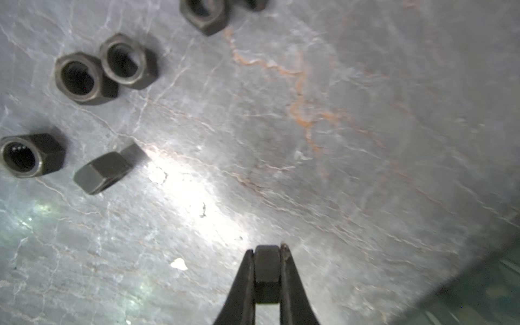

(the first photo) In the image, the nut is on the left.
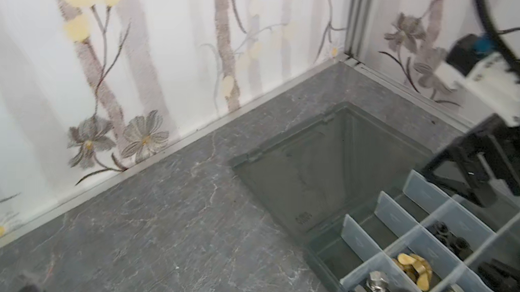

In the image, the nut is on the right.
